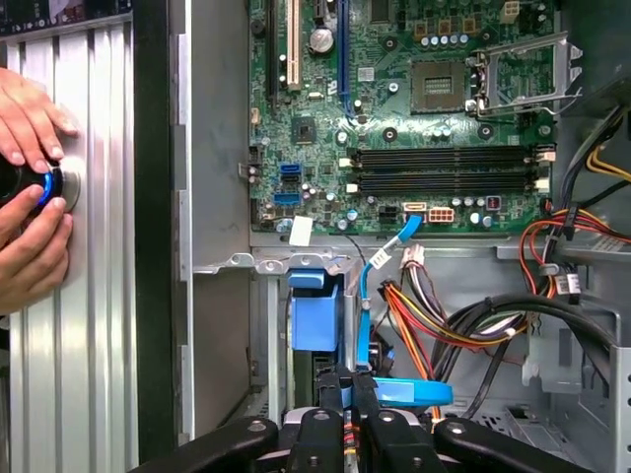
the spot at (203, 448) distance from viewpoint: 10 cm
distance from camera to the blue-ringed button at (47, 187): 37 cm
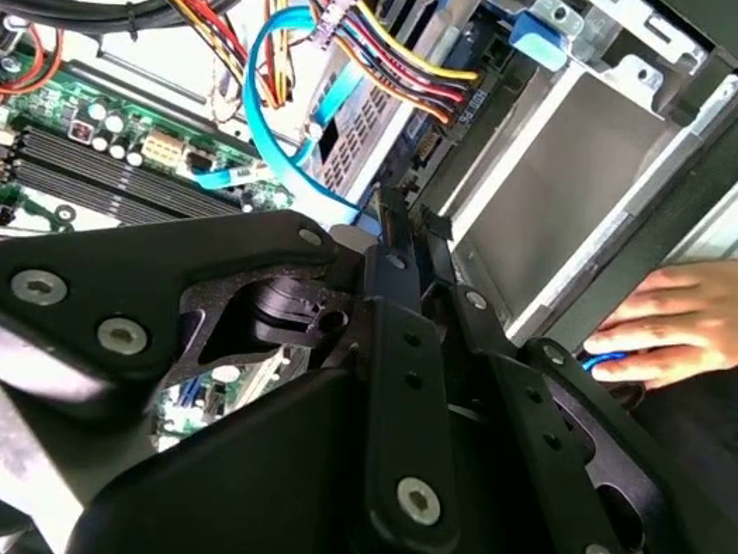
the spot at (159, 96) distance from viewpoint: 30 cm
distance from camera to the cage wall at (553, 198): 25 cm
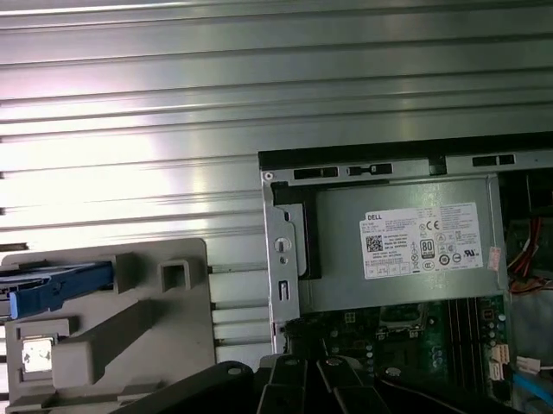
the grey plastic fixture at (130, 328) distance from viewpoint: 31 cm
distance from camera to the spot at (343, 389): 10 cm
